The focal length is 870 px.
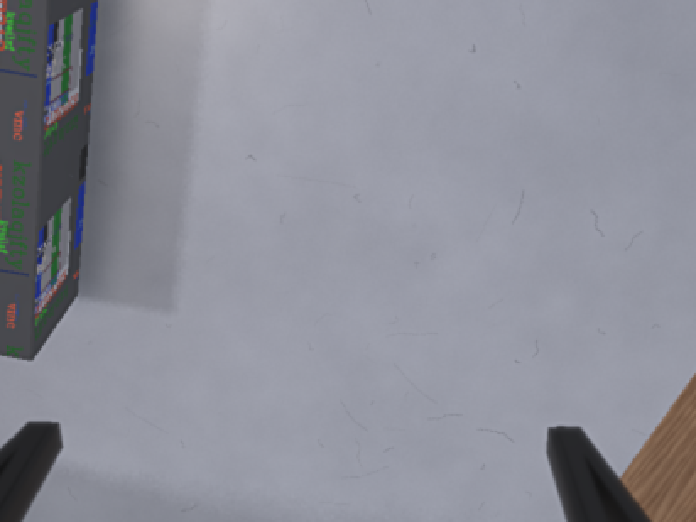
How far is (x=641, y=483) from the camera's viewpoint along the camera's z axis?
5.081 feet

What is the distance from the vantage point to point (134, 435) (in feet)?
1.272

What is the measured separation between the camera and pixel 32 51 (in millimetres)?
264

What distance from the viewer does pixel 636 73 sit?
0.313 metres

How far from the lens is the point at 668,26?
12.02 inches

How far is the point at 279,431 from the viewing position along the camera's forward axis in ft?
1.262

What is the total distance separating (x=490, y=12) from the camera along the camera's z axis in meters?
0.305

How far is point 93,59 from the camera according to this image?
316mm
